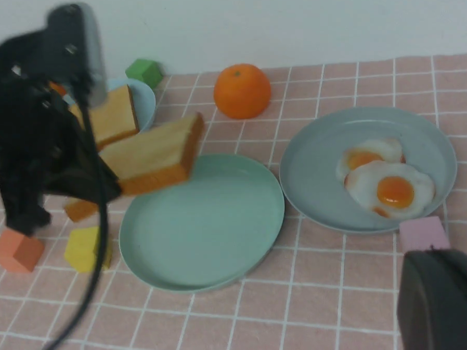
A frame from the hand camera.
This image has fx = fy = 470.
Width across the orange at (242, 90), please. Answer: ~0.076 metres
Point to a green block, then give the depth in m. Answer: (144, 72), 0.716 metres
